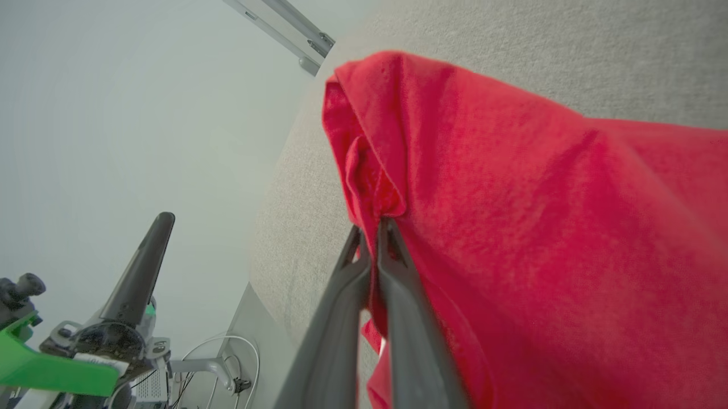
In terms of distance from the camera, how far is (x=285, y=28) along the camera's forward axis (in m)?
1.000

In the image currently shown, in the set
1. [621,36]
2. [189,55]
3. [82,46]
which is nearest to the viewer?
[621,36]

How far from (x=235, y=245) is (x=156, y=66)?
1.922 feet

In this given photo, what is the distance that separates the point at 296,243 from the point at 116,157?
2.478 feet

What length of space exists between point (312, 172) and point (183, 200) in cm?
70.1

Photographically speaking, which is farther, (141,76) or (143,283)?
(141,76)

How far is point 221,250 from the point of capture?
951mm

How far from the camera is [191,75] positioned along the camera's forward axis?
908mm

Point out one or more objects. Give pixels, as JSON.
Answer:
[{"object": "cloth", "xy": [541, 227]}]

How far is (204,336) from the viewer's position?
0.989 meters

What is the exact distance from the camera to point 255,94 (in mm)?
1014

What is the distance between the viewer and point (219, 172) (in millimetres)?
911

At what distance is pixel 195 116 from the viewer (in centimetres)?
91.4

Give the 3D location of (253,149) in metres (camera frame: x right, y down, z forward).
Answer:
(-0.415, -0.205, 1.065)

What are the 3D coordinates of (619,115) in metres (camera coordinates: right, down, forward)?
(0.128, -0.044, 0.136)

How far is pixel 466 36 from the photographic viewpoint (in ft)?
0.783

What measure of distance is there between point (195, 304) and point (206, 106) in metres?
0.681

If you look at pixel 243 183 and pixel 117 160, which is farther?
pixel 243 183
